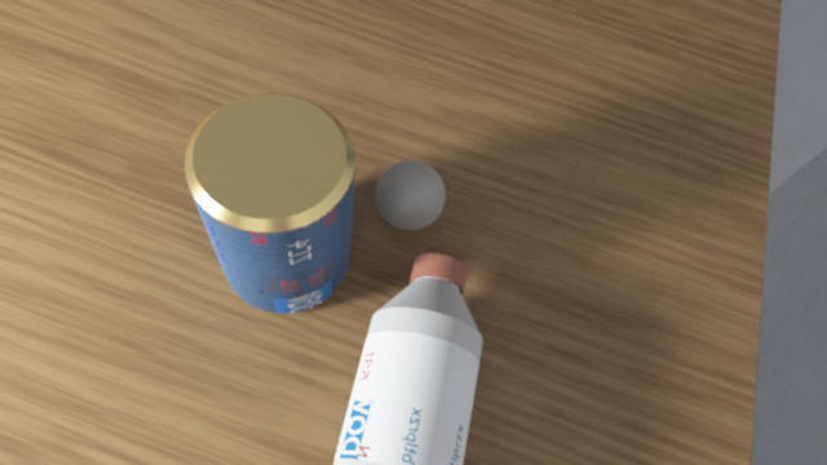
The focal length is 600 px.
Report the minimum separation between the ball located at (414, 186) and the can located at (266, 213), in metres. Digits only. 0.022
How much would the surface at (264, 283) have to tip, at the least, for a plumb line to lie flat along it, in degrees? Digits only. 0
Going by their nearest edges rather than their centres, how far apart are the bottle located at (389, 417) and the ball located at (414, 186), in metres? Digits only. 0.026
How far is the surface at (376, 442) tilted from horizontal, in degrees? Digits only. 27
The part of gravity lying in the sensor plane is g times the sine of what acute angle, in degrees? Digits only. 28
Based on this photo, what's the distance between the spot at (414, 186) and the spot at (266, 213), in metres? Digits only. 0.114
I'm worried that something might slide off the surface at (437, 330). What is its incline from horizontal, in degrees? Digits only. 5
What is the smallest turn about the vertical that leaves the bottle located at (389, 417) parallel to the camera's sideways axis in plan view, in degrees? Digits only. 78
